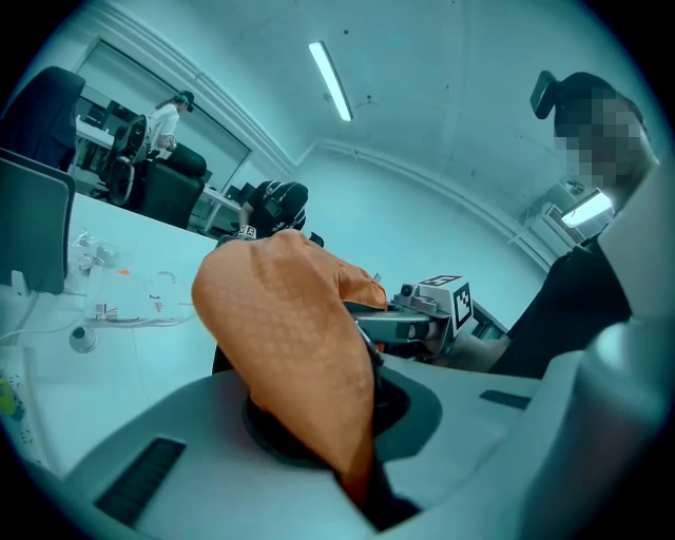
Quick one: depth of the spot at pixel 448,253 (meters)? 2.027m
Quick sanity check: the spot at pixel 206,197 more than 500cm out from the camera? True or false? False
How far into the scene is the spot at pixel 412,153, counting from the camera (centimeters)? 214.3cm
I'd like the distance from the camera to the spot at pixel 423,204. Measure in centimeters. 219.5cm
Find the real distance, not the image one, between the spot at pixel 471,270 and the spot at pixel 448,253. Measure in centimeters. 42.8cm
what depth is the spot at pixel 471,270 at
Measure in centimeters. 189.7cm
